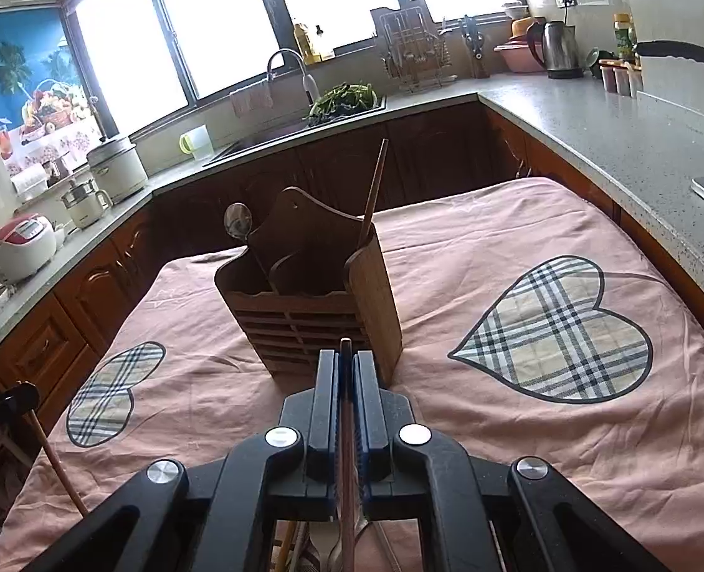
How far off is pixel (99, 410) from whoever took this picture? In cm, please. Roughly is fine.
43 centimetres.

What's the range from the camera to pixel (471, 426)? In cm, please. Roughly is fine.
29 centimetres.

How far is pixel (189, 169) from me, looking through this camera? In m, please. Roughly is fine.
1.59 metres.

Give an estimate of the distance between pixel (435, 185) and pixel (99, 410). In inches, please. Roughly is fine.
52 inches.

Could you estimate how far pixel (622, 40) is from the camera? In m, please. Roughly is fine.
0.79 metres.

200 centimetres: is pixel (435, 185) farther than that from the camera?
No.

